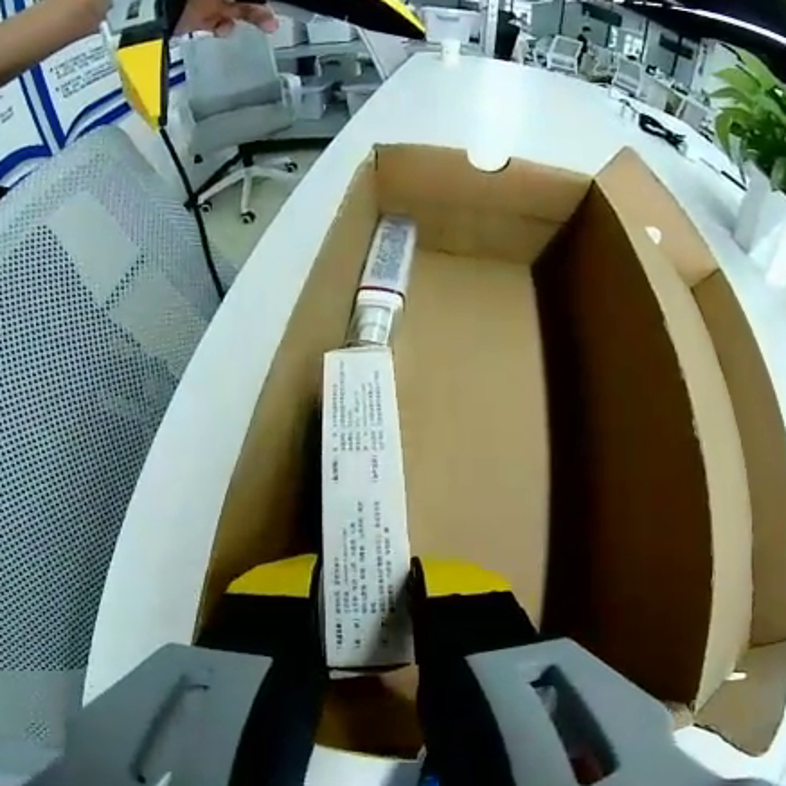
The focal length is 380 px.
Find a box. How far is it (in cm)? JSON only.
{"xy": [628, 416], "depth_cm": 14.8}
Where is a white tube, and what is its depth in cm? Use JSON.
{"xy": [387, 263], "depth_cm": 23.0}
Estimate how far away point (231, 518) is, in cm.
10.2
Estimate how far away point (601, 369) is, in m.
0.179
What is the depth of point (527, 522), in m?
0.172
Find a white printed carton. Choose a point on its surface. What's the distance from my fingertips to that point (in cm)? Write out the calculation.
Where the fingertips would meet: at (400, 546), depth ≈ 12.8 cm
White printed carton: at (364, 488), depth ≈ 12.3 cm
Ahead = object depth - fingertip depth = 12.3 - 12.8 = -0.5 cm
Right of the fingertips ≈ -1.3 cm
Down from the fingertips ≈ -2.3 cm
Straight-line distance = sqrt(ahead^2 + right^2 + down^2) = sqrt((-0.5)^2 + (-1.3)^2 + (-2.3)^2) = 2.7 cm
